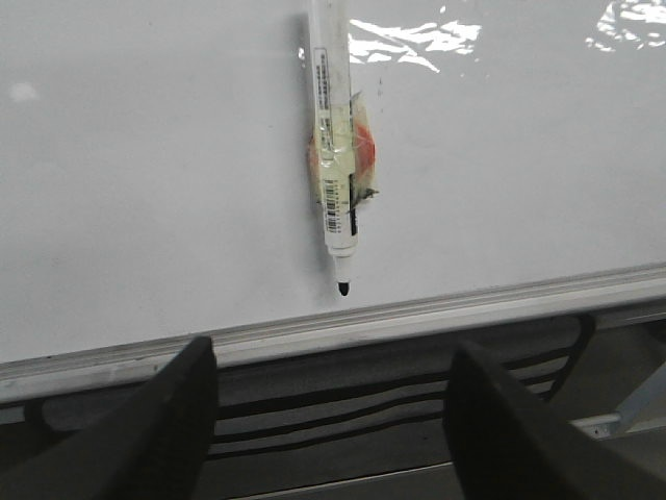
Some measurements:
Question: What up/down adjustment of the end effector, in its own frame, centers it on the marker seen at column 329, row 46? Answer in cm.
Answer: Go 6.8 centimetres up.

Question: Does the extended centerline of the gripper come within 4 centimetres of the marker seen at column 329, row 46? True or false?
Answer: false

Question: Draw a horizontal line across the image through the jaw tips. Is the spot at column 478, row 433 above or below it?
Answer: In the image, the spot at column 478, row 433 is below the jaw tips.

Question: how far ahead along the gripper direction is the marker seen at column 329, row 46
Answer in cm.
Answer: Roughly 11.6 centimetres ahead of the tips.

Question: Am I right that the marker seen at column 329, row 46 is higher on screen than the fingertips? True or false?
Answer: True.

